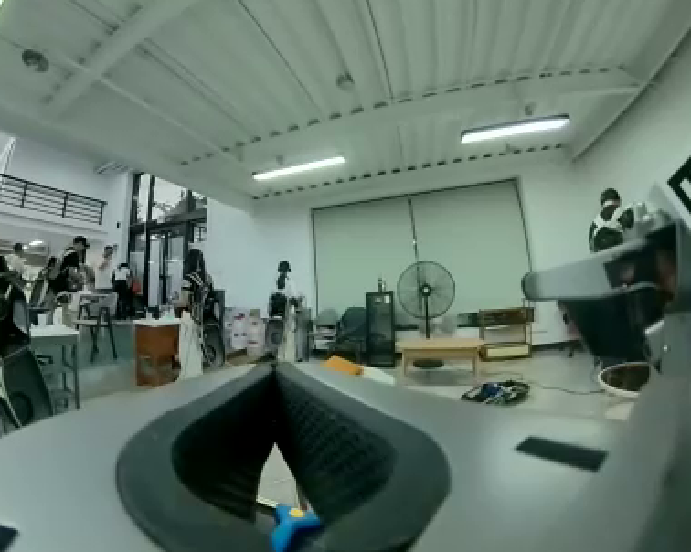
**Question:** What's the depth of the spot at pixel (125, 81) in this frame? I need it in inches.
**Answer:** It's about 55.6 in away.

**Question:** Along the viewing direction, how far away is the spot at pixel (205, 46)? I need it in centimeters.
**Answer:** It's about 135.7 cm away.

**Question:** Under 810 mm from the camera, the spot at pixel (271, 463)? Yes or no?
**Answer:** No

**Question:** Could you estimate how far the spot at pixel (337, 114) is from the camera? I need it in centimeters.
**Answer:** 252.9 cm.

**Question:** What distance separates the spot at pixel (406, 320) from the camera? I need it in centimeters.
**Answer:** I'd say 446.3 cm.

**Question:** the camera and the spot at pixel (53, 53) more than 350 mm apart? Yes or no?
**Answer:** Yes

